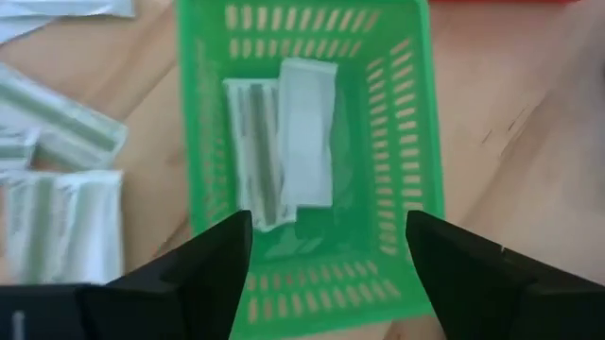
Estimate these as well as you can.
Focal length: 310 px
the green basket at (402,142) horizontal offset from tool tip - 1.6 inches right
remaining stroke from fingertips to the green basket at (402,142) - 2.4 inches
